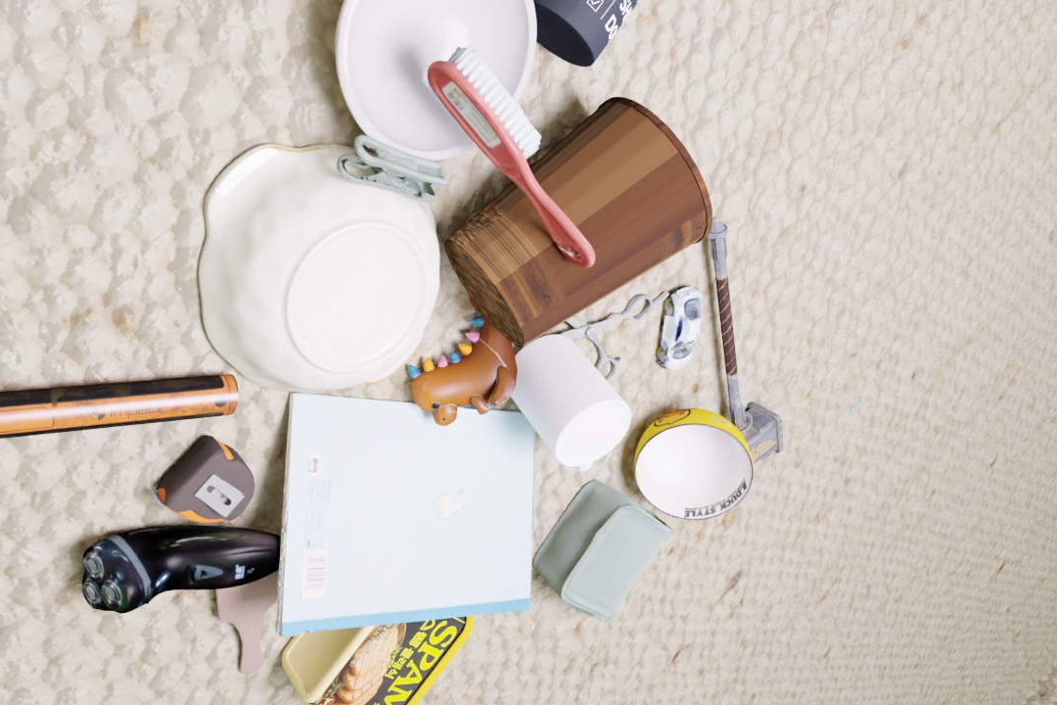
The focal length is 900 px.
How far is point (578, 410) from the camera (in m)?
0.749
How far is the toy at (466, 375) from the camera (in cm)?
73.8
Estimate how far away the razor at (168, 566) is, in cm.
64.8
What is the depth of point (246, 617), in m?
0.728
